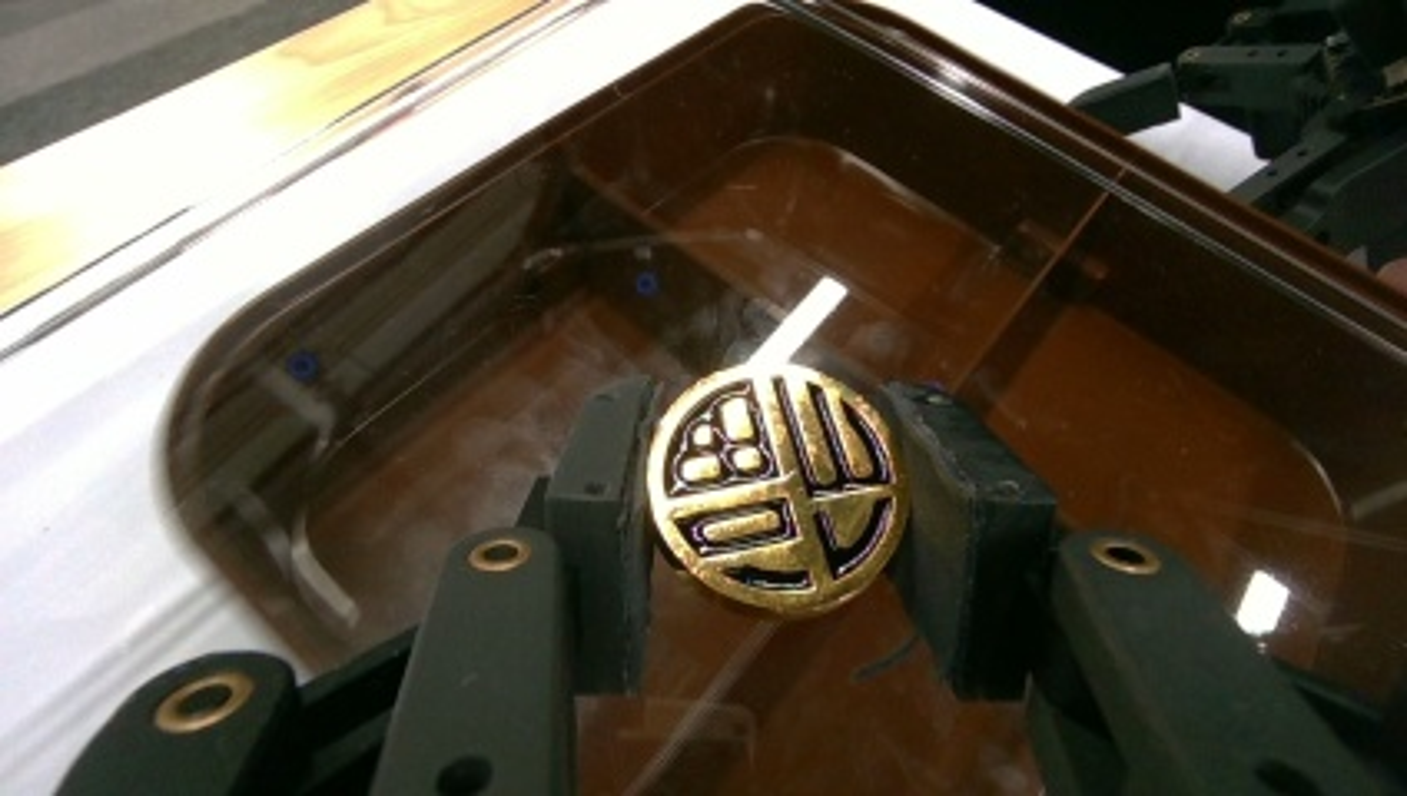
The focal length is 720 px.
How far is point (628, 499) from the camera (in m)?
0.076
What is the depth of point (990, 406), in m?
0.237
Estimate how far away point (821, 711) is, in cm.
18.2
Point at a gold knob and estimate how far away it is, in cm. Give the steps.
Position in the image: (774, 492)
Edge pixels: (650, 443), (905, 528)
Apparent size = sqrt((905 - 650)^2 + (528 - 443)^2) = 269 px
Physical size ≈ 3.2 cm
Depth = focal length * physical size / apparent size = 720 * 3.2 / 269 = 8.6 cm
